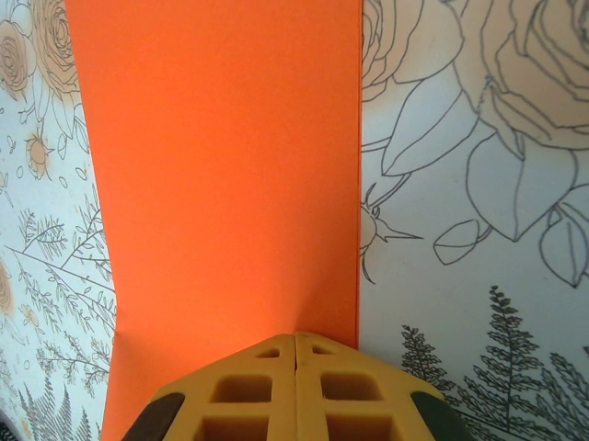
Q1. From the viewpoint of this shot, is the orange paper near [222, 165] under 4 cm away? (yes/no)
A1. No

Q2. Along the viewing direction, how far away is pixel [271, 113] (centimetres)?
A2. 8.1 cm

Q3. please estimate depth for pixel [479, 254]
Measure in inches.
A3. 2.5 in

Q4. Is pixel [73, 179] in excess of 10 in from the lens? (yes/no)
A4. No

